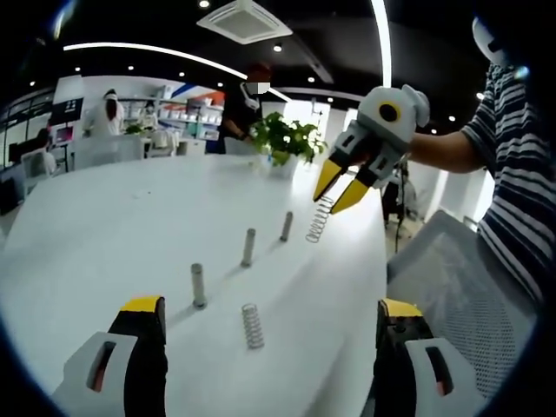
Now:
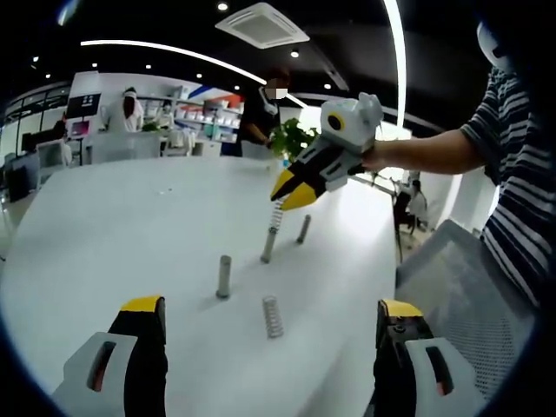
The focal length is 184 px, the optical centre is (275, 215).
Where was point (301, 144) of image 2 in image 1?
[284, 138]
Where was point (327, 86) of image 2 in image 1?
[311, 79]
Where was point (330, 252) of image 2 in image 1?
[316, 249]
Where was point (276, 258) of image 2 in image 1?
[258, 260]
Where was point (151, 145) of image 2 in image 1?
[135, 147]
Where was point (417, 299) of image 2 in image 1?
[410, 295]
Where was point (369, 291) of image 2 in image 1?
[360, 289]
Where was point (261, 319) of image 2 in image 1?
[241, 328]
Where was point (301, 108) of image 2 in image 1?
[284, 102]
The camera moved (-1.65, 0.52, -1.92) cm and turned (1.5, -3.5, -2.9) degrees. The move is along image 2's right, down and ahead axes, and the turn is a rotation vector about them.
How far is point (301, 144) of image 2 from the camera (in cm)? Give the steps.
Match in image 1: (284, 138)
Lens distortion: small
With the camera's turn undone = (284, 138) rotated by (-1.5, 3.5, 2.9) degrees = (299, 144)
Disparity in x = 299 - 301 = -2 px, too small to triangulate
Depth by eye ≈ 85.9 cm
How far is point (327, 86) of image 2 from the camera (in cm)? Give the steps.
Match in image 1: (311, 79)
Lens distortion: too large to triangulate
Depth by eye ≈ 382.0 cm
